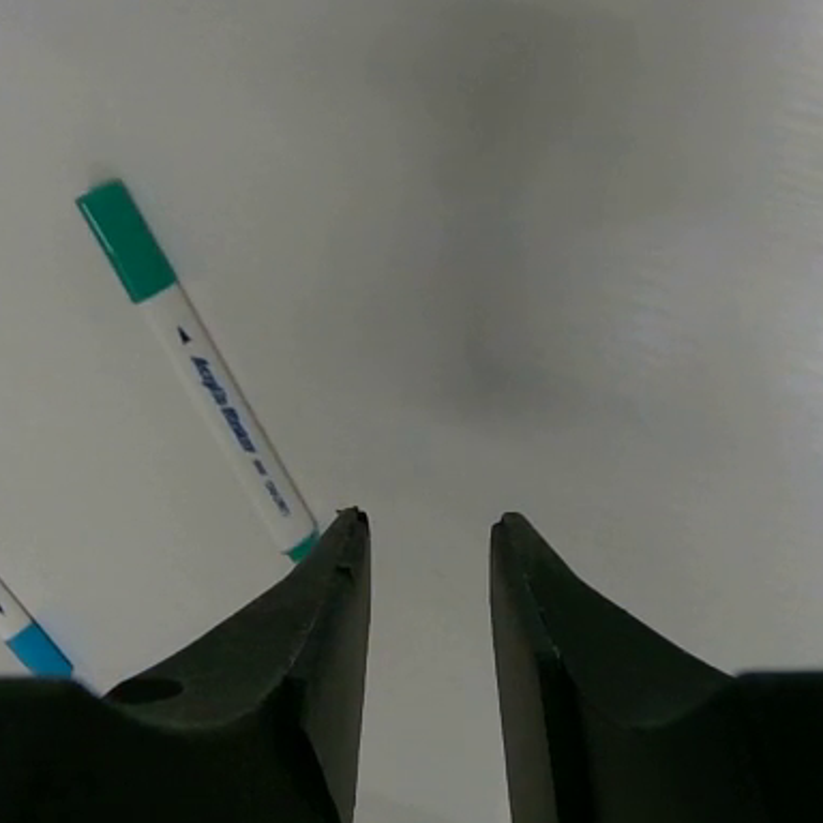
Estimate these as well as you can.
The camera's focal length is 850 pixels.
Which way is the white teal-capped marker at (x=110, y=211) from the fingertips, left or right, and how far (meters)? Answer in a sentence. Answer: The lateral offset of the white teal-capped marker at (x=110, y=211) from the gripper fingertips is 0.083 m to the left.
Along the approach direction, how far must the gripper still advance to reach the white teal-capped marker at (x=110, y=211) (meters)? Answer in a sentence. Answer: The white teal-capped marker at (x=110, y=211) lies ahead of the gripper tips, along the gripper axis, by 0.099 m.
